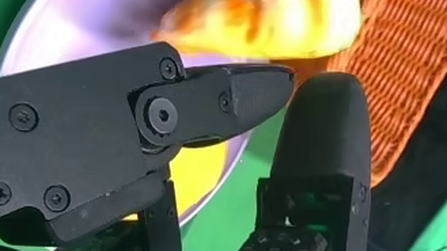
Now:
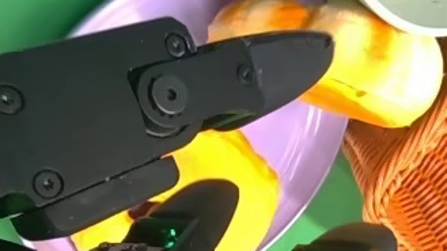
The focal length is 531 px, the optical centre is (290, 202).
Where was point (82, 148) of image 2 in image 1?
moved
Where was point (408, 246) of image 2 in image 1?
hidden
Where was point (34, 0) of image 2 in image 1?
out of view
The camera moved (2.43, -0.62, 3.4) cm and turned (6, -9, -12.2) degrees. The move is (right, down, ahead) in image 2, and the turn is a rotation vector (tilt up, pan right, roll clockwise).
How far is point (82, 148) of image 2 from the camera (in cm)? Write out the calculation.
Same point in image 1: it moved, so can't triangulate
Depth: about 7.5 cm
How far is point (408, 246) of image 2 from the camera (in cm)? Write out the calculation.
Same point in image 1: hidden, so can't triangulate
Depth: about 35.1 cm
